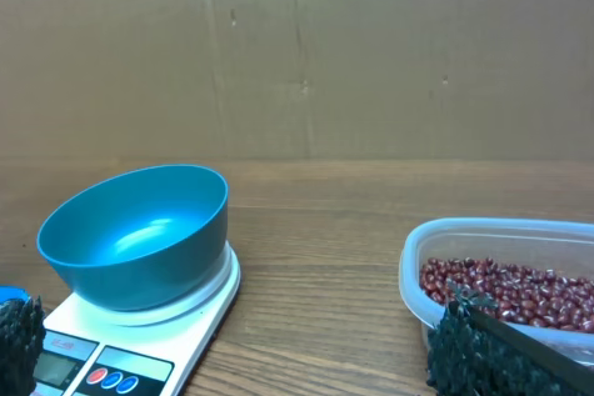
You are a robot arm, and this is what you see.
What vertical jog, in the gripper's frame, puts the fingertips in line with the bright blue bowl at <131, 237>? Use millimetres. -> down by 166mm
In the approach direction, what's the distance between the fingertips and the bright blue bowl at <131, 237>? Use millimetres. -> 283mm
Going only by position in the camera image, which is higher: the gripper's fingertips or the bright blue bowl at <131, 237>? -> the bright blue bowl at <131, 237>
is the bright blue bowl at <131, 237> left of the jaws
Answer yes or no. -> yes
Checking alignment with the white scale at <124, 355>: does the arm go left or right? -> left
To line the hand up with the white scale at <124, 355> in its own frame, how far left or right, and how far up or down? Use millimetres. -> left by 93mm and down by 187mm
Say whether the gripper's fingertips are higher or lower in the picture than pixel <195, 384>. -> higher
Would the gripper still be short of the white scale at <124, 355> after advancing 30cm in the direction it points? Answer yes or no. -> no
